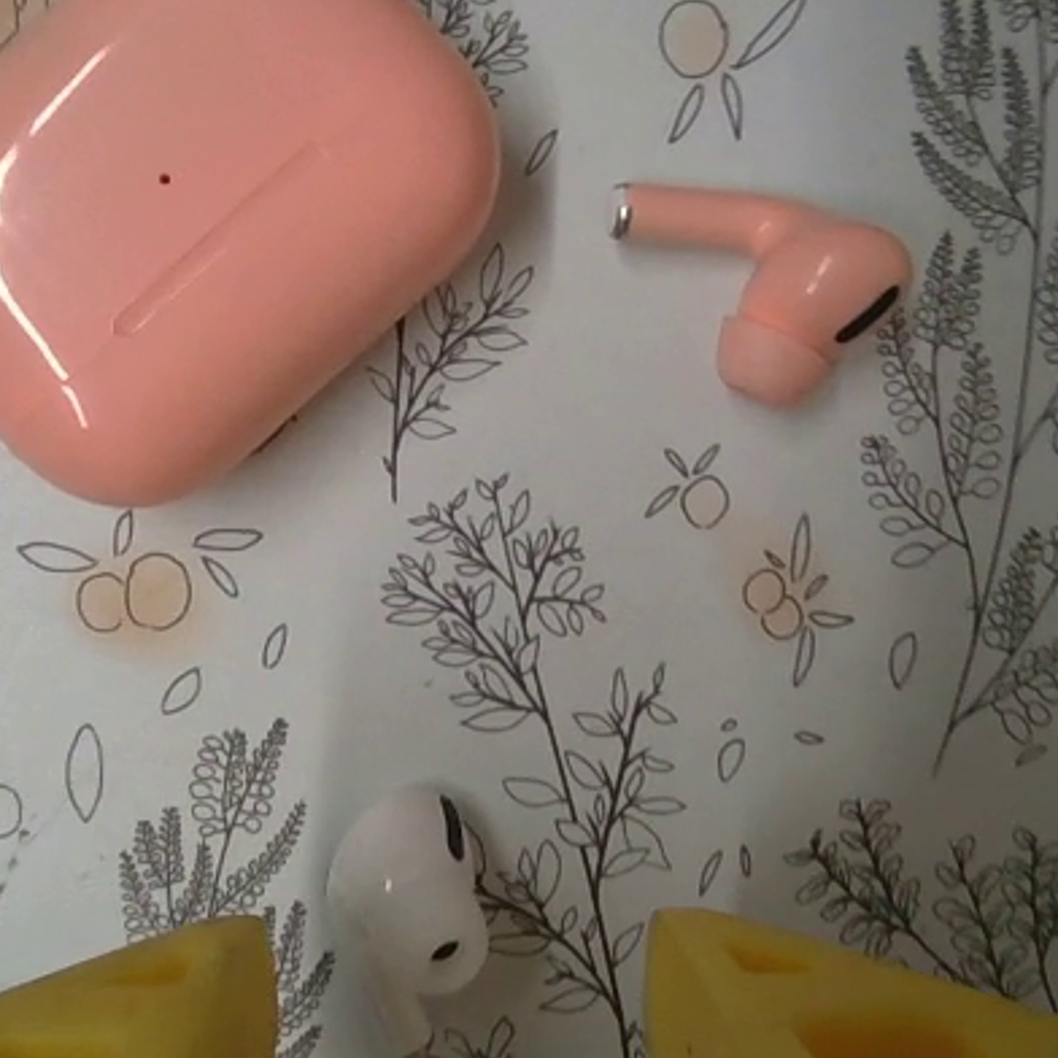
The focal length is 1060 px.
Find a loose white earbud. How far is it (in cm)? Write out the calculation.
Location: (408, 921)
Endpoints: (359, 817), (467, 986)
Span in pixels = √((467 − 359)² + (986 − 817)²) = 201 px
Physical span ≈ 2.3 cm
Depth = focal length × physical span ÷ span in pixels = 1060 × 2.3 ÷ 201 = 12.1 cm
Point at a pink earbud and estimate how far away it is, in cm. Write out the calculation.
Location: (778, 279)
Endpoints: (719, 375), (778, 198)
Span in pixels = √((778 − 719)² + (375 − 198)²) = 187 px
Physical span ≈ 2.0 cm
Depth = focal length × physical span ÷ span in pixels = 1060 × 2.0 ÷ 187 = 11.3 cm
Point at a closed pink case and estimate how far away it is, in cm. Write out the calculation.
Location: (184, 198)
Endpoints: (33, 28), (342, 371)
Span in pixels = √((342 − 33)² + (371 − 28)²) = 462 px
Physical span ≈ 4.3 cm
Depth = focal length × physical span ÷ span in pixels = 1060 × 4.3 ÷ 462 = 9.9 cm
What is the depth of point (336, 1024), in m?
0.13
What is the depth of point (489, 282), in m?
0.12
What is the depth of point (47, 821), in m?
0.12
